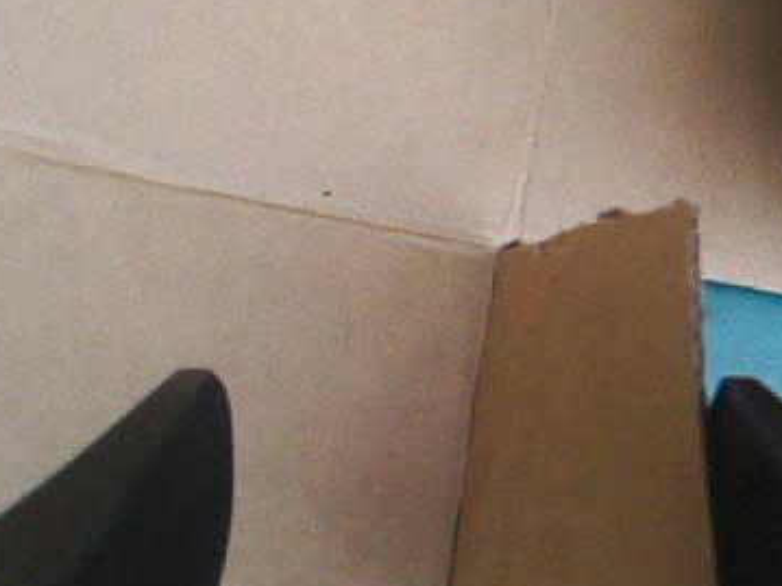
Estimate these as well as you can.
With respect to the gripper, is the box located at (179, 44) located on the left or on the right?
To bring the tool in line with the box, nudge it left.
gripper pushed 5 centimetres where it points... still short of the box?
Yes
